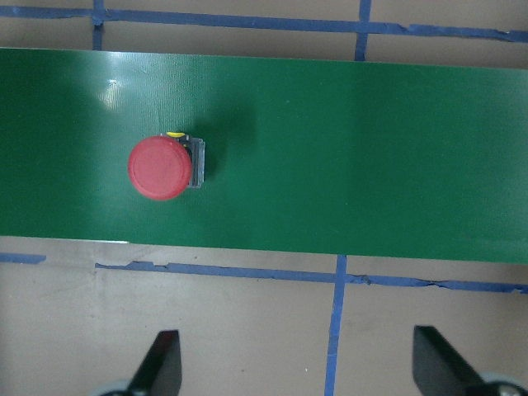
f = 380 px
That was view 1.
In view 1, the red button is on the left.
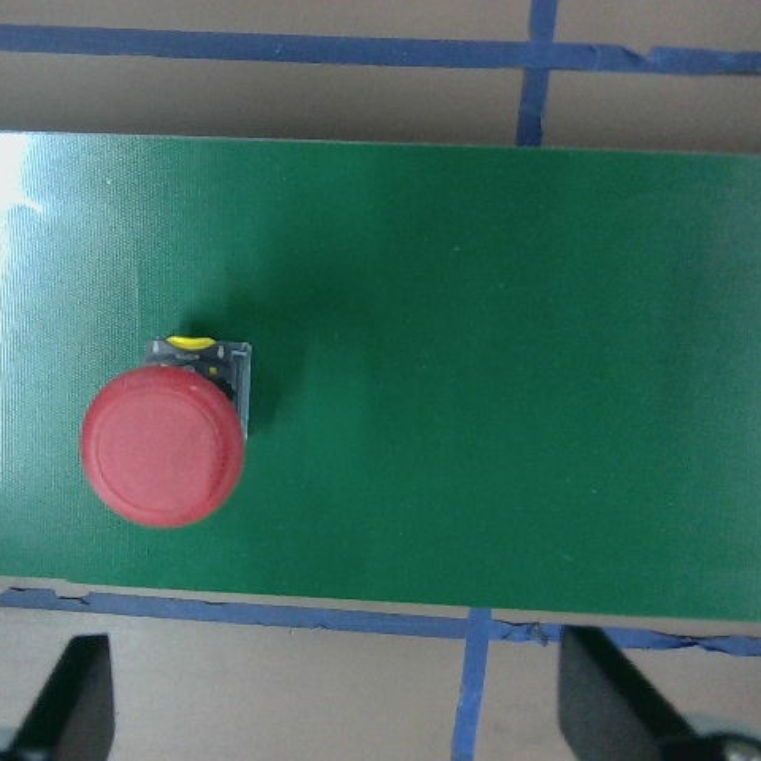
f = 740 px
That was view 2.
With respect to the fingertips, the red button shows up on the left side of the frame.
